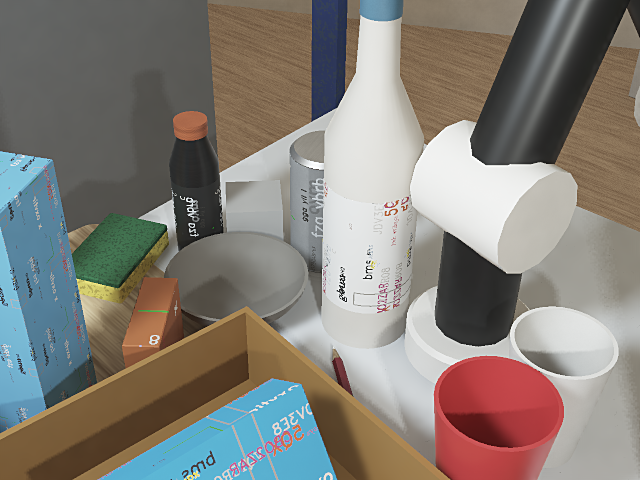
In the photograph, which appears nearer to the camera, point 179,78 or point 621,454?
point 621,454

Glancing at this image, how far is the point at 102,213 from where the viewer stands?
1.19 metres

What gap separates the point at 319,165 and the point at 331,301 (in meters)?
0.12

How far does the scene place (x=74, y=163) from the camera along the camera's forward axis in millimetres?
1116

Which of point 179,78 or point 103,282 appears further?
point 179,78

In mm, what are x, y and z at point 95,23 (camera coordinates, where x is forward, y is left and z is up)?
(1054, 271, 262)

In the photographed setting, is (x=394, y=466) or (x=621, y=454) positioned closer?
(x=394, y=466)

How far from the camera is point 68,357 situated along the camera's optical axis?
64.5 centimetres

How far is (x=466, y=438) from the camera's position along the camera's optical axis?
1.714 feet

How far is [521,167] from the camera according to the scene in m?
0.60

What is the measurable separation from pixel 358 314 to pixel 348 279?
36 mm

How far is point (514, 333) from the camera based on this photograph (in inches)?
24.01

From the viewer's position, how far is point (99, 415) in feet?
2.01

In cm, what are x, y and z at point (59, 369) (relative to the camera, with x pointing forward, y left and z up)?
(63.4, 18.9, -9.4)

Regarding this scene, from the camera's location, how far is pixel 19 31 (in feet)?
3.21

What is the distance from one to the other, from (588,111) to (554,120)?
7.901 ft

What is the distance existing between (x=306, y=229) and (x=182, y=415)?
21.2 cm
